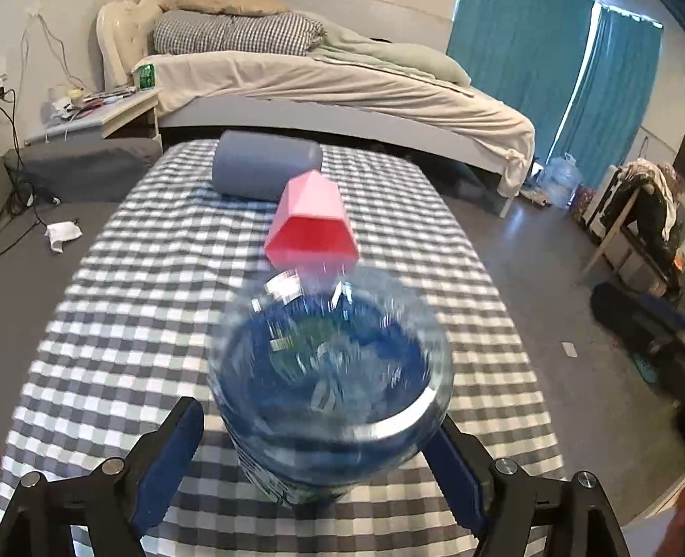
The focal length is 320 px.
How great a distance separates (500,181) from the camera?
1.520 metres

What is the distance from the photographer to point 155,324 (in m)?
0.191

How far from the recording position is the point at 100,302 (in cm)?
19.1

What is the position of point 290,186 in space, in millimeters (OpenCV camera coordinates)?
(-44, -82, 270)

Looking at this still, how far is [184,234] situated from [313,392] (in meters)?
0.242

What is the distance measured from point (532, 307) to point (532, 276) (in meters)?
0.244

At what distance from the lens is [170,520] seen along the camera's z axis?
0.107 metres

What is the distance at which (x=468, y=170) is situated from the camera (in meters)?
1.937

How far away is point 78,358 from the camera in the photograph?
0.509 feet

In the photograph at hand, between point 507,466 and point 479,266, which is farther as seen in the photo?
point 479,266

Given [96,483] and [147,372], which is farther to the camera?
[147,372]

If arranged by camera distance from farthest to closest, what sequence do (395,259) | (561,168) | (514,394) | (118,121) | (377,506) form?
(561,168) → (118,121) → (395,259) → (514,394) → (377,506)

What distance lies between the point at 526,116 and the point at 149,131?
3.322 metres

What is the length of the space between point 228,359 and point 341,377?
31 millimetres

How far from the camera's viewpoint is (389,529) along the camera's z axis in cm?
12.8

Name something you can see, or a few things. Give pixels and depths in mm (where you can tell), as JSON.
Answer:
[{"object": "grey cup", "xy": [266, 171], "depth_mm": 288}, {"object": "clear blue-tinted cup", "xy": [330, 382]}, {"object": "checked table", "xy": [155, 295], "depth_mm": 209}, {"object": "pink faceted cup", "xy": [312, 222], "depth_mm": 215}]

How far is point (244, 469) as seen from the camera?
12.6 centimetres

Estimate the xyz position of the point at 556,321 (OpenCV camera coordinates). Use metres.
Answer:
(0.926, 0.152, 1.133)
